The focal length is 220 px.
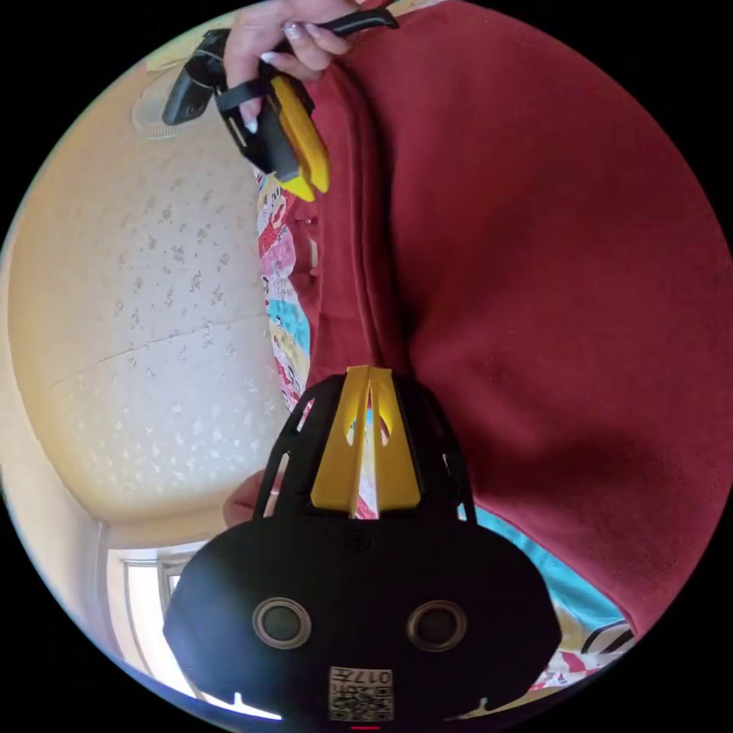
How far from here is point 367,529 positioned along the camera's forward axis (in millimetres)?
49

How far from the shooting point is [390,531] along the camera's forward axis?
1.91 inches
